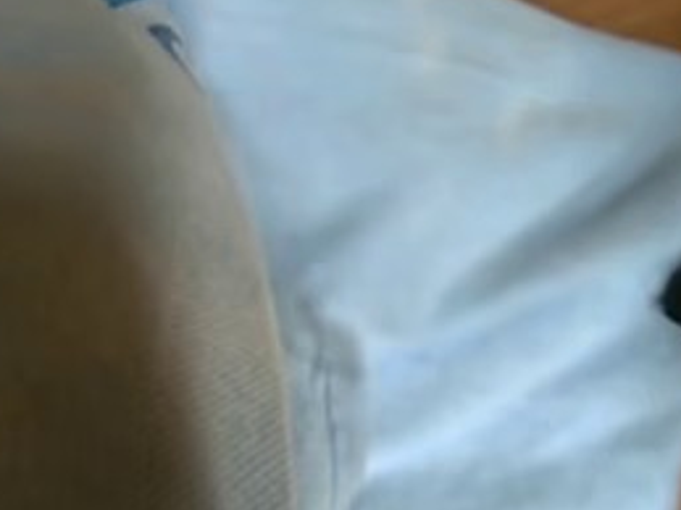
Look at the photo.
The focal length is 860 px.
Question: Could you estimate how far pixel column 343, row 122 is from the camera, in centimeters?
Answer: Estimated at 25.4 centimeters.

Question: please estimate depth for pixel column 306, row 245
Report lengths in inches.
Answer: Roughly 10.0 inches.

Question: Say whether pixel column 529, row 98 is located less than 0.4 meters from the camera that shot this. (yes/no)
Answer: Yes

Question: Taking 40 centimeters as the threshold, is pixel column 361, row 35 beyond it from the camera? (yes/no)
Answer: No

